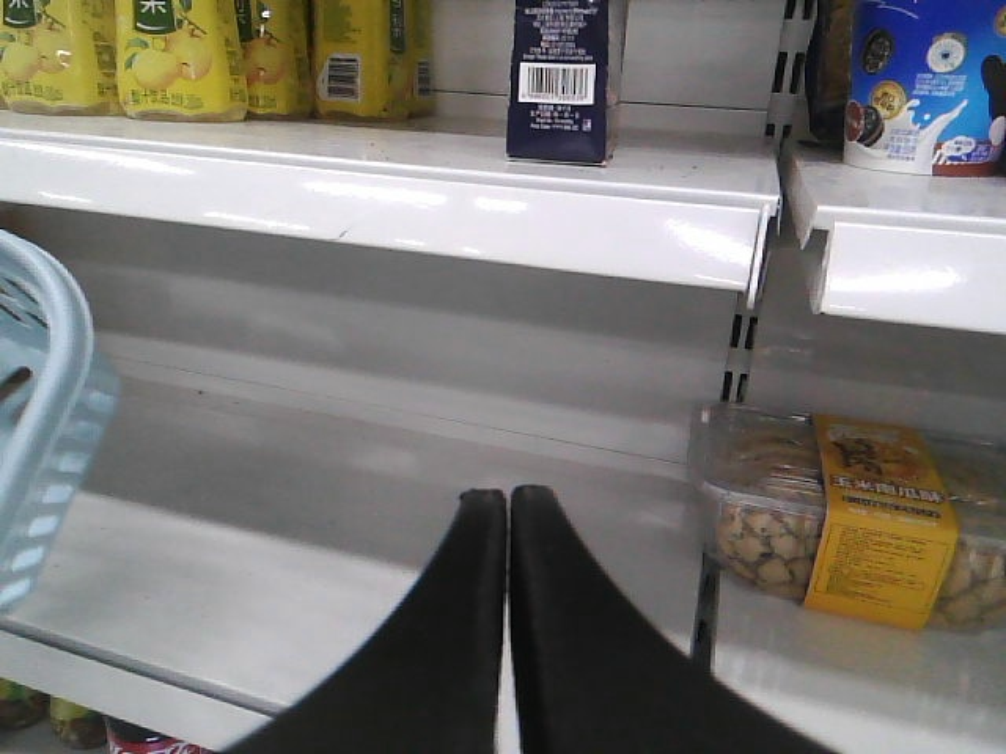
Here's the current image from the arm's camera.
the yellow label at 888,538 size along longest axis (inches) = 6
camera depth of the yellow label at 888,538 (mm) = 478
